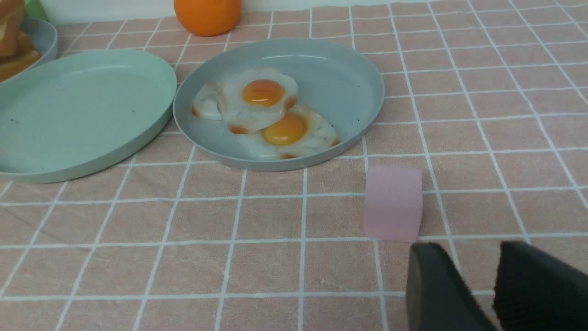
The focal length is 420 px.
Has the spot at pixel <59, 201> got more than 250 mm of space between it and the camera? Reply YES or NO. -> YES
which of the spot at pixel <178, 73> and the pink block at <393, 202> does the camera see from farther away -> the spot at pixel <178, 73>
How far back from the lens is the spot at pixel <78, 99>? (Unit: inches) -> around 16.4 in
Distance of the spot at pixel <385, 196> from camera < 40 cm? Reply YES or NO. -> YES
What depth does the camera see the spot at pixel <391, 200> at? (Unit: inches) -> around 10.1 in
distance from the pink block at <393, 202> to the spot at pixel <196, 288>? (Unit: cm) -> around 13.3 cm
